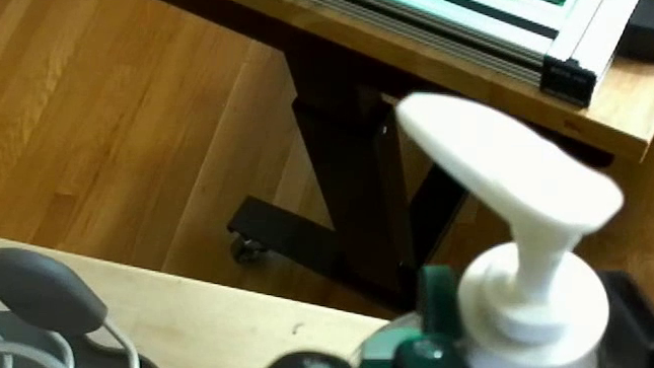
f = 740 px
Seen from the camera, the surface at x=287, y=247 lies at a depth of 132 cm.
The surface at x=146, y=366 sits 36 cm from the camera.
distance from the surface at x=581, y=95 to the surface at x=211, y=148 is roughly 116 cm
When the surface at x=85, y=231 and the surface at x=12, y=279 are compared by distance to the camera, the closer is the surface at x=12, y=279.
